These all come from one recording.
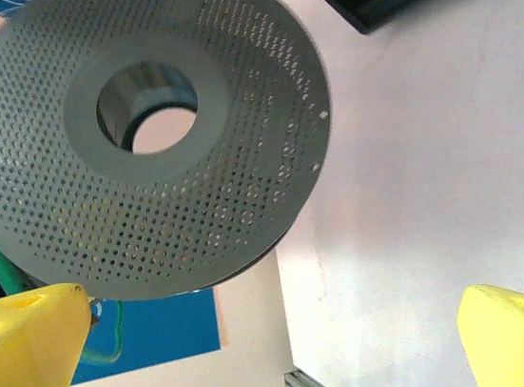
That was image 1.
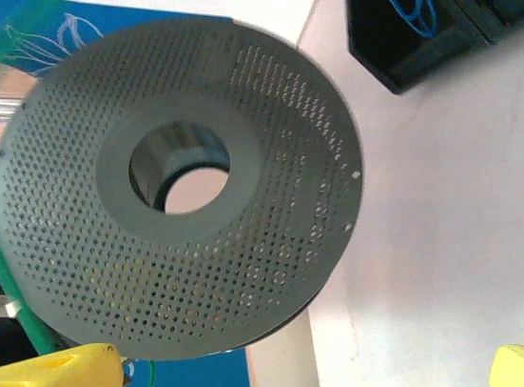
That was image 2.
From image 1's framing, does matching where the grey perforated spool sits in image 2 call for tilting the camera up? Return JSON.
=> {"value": "yes"}
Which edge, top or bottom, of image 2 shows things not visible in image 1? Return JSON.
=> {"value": "top"}
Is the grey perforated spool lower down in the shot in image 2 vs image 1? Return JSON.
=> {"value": "yes"}
